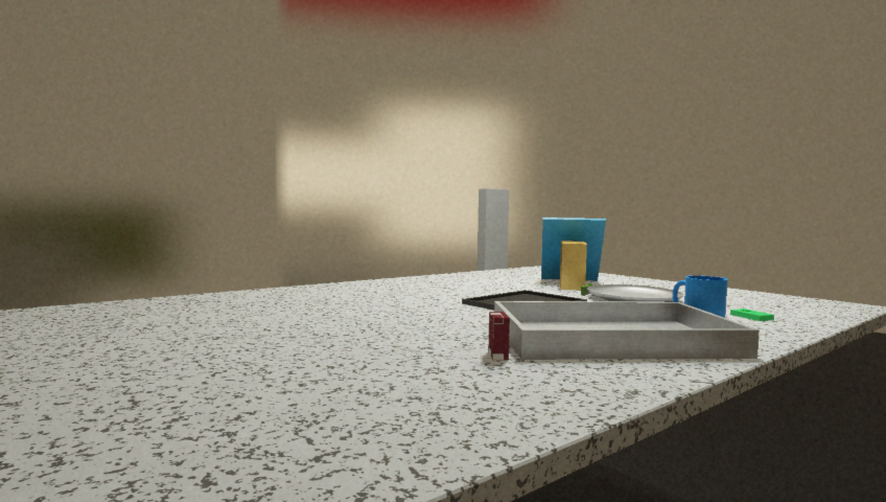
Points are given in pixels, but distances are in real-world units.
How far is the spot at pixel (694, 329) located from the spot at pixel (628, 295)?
0.555 metres
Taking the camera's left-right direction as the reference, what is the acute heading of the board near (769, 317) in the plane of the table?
68°
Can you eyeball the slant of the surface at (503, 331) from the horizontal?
90°
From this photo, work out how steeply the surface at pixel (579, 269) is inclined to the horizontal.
90°
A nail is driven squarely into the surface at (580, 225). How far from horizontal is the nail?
38°
